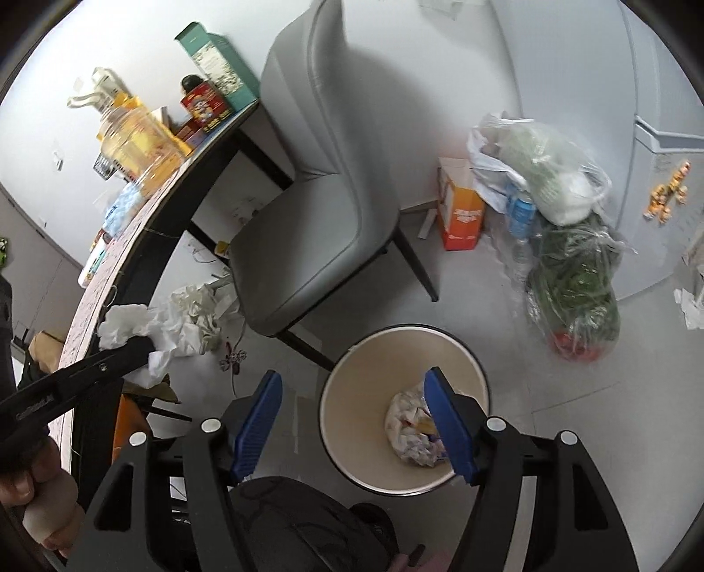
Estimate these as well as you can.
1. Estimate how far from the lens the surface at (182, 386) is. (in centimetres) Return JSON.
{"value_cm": 121}
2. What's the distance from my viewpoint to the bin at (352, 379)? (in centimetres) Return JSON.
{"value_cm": 43}
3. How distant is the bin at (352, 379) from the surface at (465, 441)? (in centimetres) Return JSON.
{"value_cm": 37}
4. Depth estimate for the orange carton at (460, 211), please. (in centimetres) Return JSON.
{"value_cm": 74}
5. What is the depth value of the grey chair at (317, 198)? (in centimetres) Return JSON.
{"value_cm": 65}
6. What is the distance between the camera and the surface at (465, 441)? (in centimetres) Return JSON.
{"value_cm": 7}
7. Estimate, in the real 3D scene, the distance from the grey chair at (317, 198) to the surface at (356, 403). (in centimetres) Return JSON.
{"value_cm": 49}
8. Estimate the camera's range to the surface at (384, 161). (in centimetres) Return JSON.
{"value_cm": 48}
